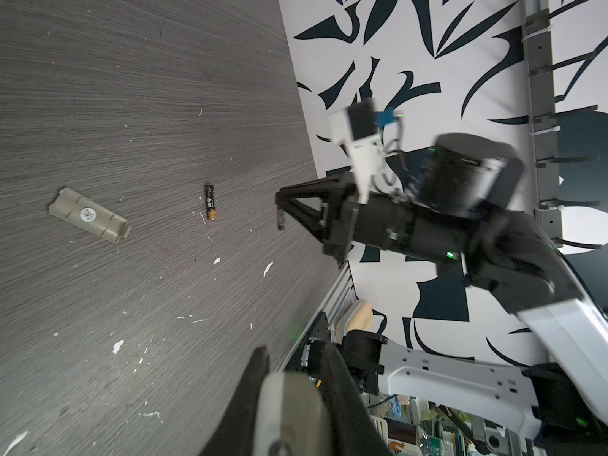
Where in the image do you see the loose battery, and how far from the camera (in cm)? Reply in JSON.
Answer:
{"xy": [211, 203], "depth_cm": 33.7}

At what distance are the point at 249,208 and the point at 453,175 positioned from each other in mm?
290

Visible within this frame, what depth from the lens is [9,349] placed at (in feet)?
0.576

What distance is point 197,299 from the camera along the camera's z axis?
31.3 centimetres

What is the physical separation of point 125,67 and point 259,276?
1.006 ft

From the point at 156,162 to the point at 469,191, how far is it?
31.3 cm

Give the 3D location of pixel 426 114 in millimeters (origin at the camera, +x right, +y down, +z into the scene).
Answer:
(269, -236, 568)

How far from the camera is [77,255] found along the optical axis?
0.695 feet

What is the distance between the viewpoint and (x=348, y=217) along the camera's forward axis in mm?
252

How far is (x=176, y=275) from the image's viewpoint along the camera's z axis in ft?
0.952

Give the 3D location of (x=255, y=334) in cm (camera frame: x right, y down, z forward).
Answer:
(-7.6, 15.3, 39.8)

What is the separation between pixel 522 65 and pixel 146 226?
2.208ft

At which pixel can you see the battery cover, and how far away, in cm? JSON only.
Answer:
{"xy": [88, 215], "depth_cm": 21.9}

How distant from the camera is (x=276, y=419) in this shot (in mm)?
67

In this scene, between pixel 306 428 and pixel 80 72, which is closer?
pixel 306 428

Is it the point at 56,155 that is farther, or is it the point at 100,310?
the point at 100,310

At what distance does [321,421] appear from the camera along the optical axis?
0.067 m

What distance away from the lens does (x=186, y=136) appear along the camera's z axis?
0.316 meters

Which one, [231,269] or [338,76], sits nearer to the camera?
[231,269]
